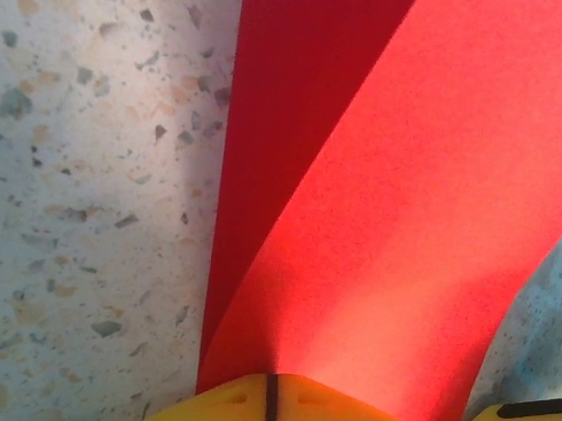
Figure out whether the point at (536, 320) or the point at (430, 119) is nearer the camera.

The point at (430, 119)

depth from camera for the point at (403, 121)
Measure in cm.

Approximately 8.0 centimetres

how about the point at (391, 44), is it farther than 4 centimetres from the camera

Yes

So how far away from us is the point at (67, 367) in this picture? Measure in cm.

Approximately 6.6 centimetres

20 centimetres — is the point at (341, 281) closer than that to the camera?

Yes

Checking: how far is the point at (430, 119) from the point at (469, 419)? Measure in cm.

Approximately 11.8 centimetres

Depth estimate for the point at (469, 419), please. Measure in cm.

Approximately 15.2 centimetres

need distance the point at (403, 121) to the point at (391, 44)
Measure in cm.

Approximately 1.4 centimetres

